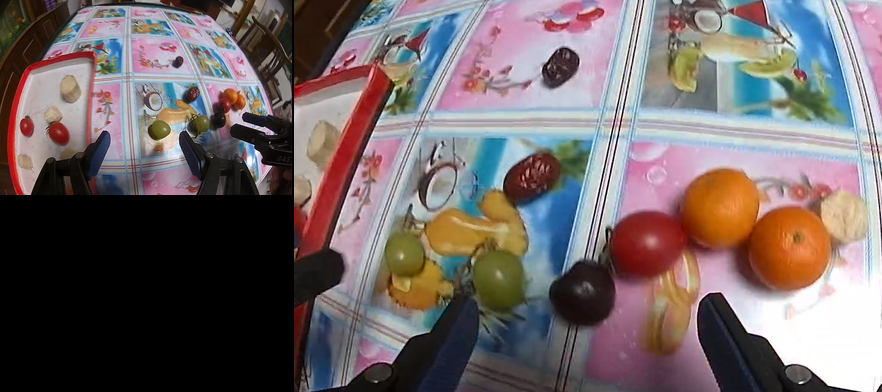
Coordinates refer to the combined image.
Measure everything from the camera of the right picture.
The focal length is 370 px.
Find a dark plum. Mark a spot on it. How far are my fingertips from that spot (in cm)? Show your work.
Where the fingertips would meet: at (589, 307), depth ≈ 12.9 cm
Dark plum: at (583, 291), depth ≈ 14.6 cm
Forward = object depth - fingertip depth = 14.6 - 12.9 = 1.7 cm
Right of the fingertips ≈ -0.2 cm
Down from the fingertips ≈ -0.2 cm
Straight-line distance = √(forward² + right² + down²) = √(1.7² + (-0.2)² + (-0.2)²) = 1.7 cm
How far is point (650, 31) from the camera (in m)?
0.221
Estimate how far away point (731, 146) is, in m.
0.176
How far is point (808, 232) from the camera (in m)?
0.123
